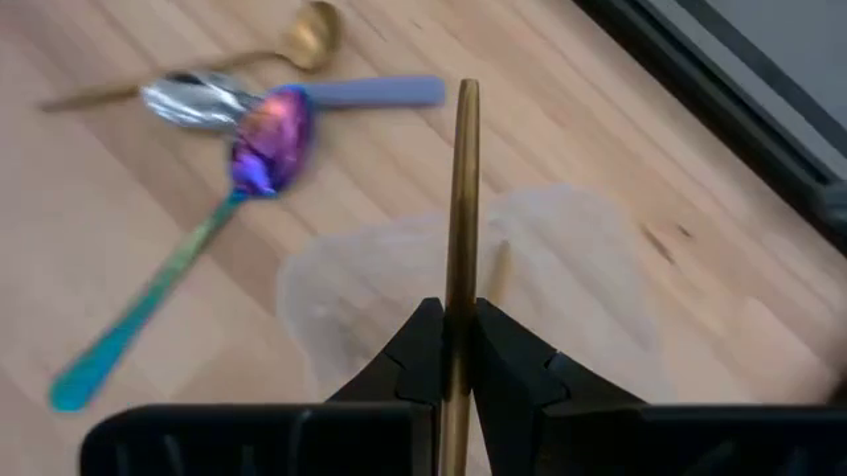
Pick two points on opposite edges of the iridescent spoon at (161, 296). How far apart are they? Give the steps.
Real size ≈ 20.3 cm
Edges: (82, 408), (306, 95)
Size in pixels = √((306 - 82)² + (408 - 95)²) = 385 px
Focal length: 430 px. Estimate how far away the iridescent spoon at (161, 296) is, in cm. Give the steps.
Distance from the camera = focal length · real size / size in pixels = 430 · 20.3 / 385 = 22.7 cm
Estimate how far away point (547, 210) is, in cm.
26.3
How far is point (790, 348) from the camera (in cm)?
26.2
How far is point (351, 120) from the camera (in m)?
0.26
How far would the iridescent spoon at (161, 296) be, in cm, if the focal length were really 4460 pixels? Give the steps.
Distance from the camera = focal length · real size / size in pixels = 4460 · 20.3 / 385 = 235.2 cm
